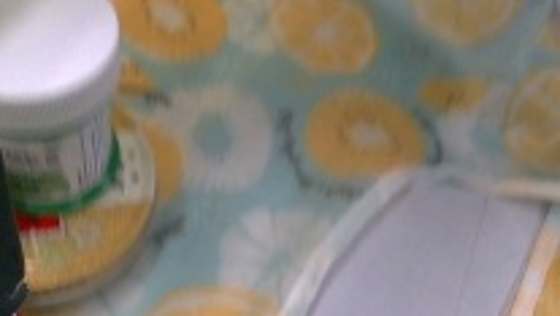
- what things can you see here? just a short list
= white-lidded container, round yellowish tub or tin, fruit-print cloth, grey panel with pale edging
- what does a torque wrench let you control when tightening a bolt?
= how much torque is applied
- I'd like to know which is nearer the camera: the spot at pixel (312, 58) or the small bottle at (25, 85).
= small bottle at (25, 85)
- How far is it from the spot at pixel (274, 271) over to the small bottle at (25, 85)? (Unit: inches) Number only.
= 3.9
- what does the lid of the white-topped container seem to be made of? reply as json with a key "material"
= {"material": "plastic"}
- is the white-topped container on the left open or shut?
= it looks shut, with its white lid on.
